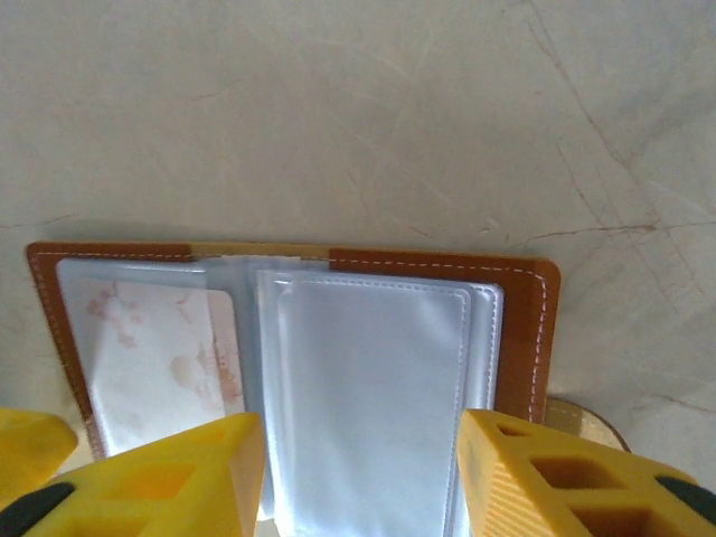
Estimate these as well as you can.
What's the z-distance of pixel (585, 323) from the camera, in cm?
11.2 cm

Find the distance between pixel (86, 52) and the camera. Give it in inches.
4.8 in

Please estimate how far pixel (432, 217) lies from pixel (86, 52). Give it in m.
0.107 m

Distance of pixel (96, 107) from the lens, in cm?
12.7 cm

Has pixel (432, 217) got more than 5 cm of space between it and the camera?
yep

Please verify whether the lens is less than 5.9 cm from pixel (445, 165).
nope

